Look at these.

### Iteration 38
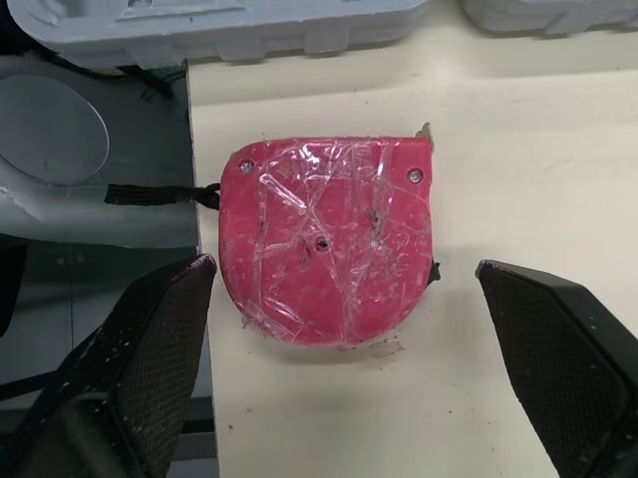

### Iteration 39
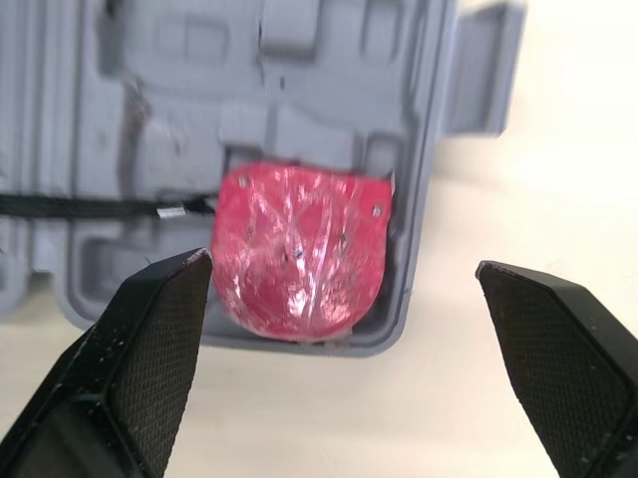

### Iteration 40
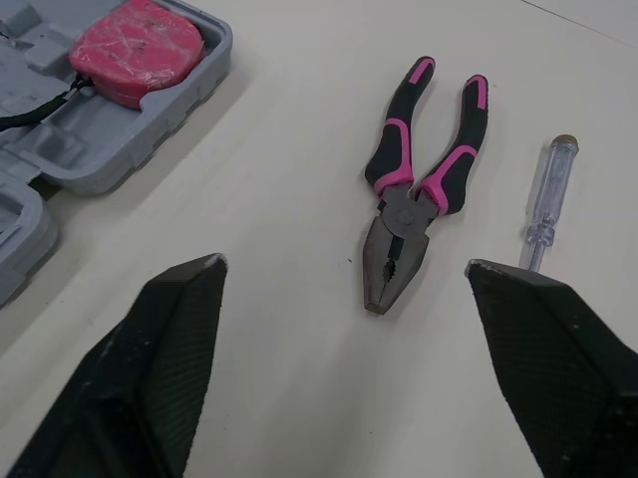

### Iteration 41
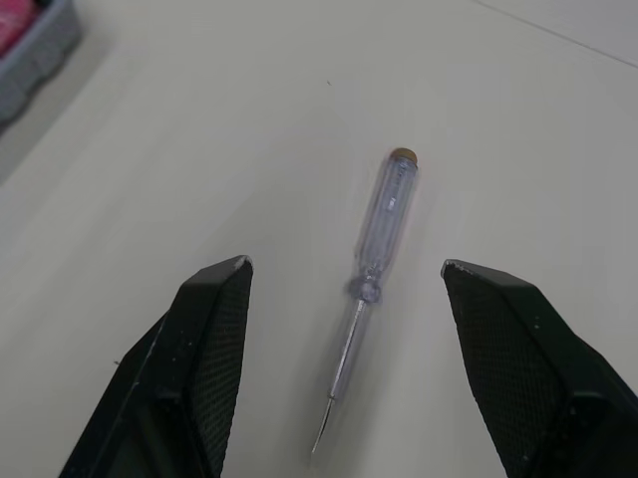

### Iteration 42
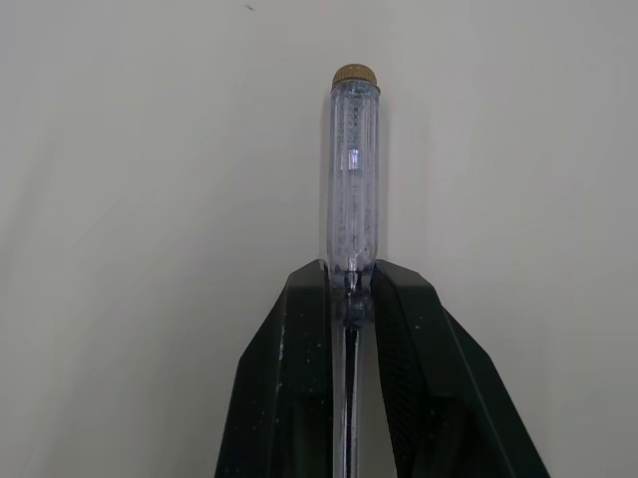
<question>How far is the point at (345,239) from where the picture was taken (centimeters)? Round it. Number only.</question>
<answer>10</answer>
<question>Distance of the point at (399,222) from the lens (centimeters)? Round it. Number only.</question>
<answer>11</answer>
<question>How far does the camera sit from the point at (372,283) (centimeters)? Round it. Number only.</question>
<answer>9</answer>
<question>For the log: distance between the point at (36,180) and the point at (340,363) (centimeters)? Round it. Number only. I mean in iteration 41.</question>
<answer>15</answer>
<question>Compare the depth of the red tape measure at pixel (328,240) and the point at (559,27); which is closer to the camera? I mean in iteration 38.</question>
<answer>red tape measure at pixel (328,240)</answer>
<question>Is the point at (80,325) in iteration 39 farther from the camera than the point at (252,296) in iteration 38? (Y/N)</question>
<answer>Y.</answer>
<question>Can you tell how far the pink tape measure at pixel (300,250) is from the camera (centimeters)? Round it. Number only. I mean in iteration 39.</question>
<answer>13</answer>
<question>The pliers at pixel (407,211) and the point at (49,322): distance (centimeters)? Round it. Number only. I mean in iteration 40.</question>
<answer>16</answer>
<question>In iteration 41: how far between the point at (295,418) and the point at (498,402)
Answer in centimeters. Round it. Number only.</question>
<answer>9</answer>
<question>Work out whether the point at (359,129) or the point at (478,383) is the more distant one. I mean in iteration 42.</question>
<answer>point at (359,129)</answer>
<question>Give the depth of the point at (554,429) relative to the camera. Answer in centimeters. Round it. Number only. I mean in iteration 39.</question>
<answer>7</answer>
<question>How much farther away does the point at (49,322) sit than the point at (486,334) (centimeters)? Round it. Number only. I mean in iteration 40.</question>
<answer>6</answer>
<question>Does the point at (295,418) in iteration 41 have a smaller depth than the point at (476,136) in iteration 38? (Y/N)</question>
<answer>N.</answer>
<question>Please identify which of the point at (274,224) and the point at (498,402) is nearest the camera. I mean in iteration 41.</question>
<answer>point at (498,402)</answer>
